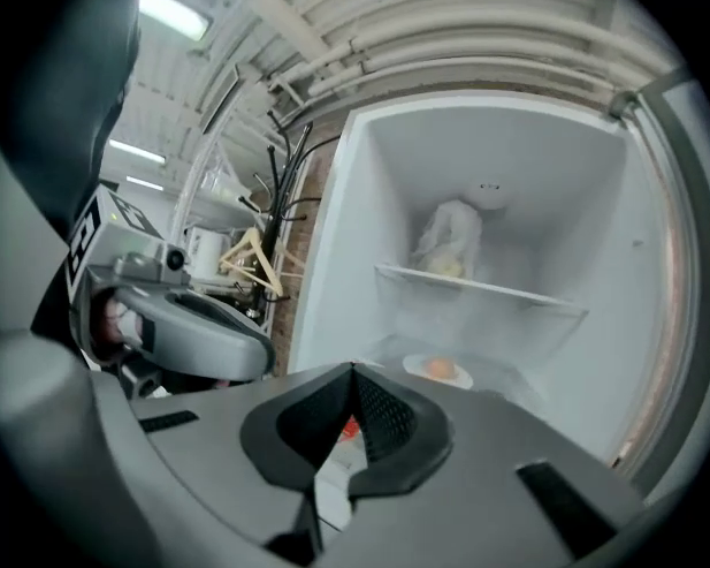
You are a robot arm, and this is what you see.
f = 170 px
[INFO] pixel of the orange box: Not in this picture.
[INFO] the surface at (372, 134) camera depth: 24.2 cm.
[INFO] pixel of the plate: (439, 369)
